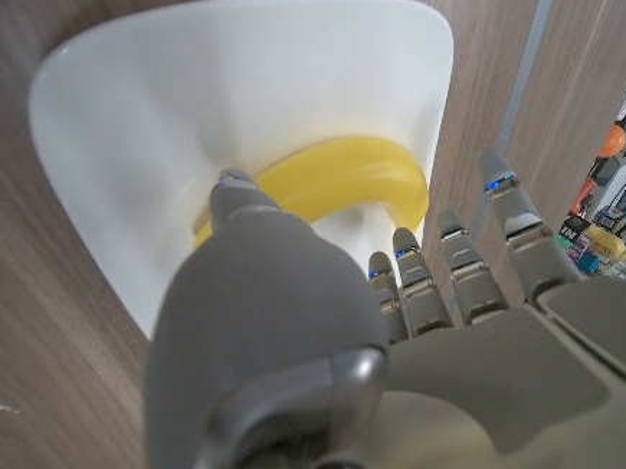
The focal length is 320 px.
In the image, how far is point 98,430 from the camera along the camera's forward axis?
0.762 ft

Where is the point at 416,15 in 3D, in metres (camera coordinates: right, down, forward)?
(0.054, -0.103, 0.162)

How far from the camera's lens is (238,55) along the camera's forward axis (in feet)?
0.46

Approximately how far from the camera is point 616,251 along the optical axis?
995 millimetres

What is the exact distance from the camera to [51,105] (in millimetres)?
118

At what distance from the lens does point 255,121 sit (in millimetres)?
162

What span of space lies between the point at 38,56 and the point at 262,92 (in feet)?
0.26

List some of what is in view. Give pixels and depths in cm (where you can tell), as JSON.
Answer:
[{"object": "curved banana", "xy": [344, 169]}, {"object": "plate", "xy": [184, 91], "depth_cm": 13.8}]

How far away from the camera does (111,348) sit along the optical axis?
0.674ft

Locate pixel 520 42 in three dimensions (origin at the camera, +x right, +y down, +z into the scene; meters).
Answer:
(0.167, -0.142, 0.240)

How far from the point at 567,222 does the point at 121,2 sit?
917mm

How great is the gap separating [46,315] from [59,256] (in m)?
0.03

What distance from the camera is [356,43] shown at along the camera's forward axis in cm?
16.0

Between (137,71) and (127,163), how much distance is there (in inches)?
1.32

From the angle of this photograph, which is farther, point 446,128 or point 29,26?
point 446,128

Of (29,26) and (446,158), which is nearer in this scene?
(29,26)

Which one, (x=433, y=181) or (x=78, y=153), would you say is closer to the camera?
(x=78, y=153)

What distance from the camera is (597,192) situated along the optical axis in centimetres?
101.4
